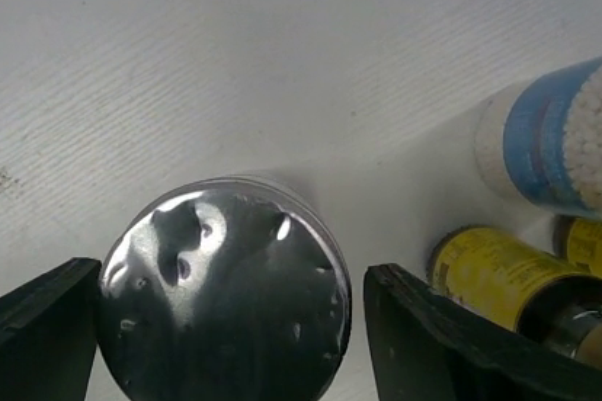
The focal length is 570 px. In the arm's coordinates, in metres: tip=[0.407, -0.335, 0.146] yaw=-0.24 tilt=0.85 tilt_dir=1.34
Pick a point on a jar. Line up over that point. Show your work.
Jar: pixel (223, 307)
Spot straight below the gripper: (232, 272)
Gap right in the picture ≈ 0.000 m
Gap up in the picture ≈ -0.003 m
Picture right, in the arm's axes = (cos(yaw), sin(yaw)) = (cos(-0.24), sin(-0.24)) = (0.971, -0.238)
Picture up, in the arm's axes = (-sin(yaw), cos(yaw)) = (0.238, 0.971)
Move = gap right · picture right + gap up · picture up = 0.000 · (0.971, -0.238) + (-0.003) · (0.238, 0.971) = (-0.001, -0.003) m
Target = tip + move = (0.407, -0.335) + (-0.001, -0.003) = (0.406, -0.338) m
Distance to move = √((-0.001)² + (-0.003)²) = 0.003 m
Lined up to begin with (within 0.02 m)? 0.003 < 0.02, so yes
